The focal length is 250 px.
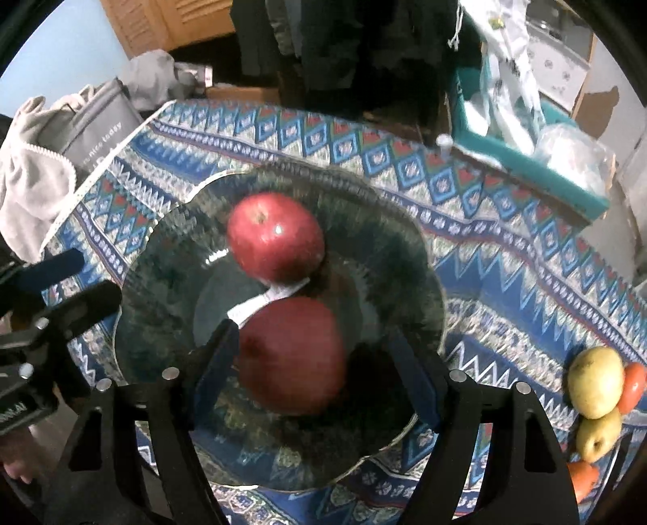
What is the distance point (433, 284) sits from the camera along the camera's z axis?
0.133m

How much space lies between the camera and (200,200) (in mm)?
206

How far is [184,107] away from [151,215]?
0.222m

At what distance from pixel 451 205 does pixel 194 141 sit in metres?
0.335

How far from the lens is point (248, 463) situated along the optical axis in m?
0.135

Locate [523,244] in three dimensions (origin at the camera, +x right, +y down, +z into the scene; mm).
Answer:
(175, -14, 152)

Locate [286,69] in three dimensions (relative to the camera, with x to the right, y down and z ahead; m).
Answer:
(-0.057, -0.423, 0.428)

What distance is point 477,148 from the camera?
0.909ft

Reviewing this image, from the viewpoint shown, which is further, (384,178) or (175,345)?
(384,178)

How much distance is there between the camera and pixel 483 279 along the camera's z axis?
14.7 cm

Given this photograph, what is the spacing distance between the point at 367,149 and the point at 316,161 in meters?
0.054

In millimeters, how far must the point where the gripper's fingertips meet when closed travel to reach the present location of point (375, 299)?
61

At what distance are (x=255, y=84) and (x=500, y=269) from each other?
2.578 ft

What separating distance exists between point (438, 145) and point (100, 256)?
518mm

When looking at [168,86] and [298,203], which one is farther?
[168,86]

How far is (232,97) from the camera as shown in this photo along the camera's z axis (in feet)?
2.160

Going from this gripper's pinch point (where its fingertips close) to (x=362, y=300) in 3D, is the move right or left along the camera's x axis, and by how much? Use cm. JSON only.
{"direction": "right", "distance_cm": 3.5}

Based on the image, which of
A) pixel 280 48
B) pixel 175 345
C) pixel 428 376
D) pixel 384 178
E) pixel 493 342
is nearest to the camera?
pixel 428 376

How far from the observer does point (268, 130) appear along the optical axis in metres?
0.271

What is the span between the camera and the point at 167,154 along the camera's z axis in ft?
0.988

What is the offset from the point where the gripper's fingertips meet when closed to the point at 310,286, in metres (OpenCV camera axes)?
(-0.003, -0.017, 0.066)

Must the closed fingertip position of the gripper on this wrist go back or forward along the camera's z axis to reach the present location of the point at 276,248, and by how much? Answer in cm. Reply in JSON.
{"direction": "forward", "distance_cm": 3.3}

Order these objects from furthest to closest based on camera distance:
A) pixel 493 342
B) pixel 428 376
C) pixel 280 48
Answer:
pixel 280 48 → pixel 493 342 → pixel 428 376

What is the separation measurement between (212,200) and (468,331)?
23.0 centimetres

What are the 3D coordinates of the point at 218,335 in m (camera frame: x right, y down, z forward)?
(-0.039, 0.031, 0.094)

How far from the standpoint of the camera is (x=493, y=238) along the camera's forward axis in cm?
15.9

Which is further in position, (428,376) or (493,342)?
(493,342)
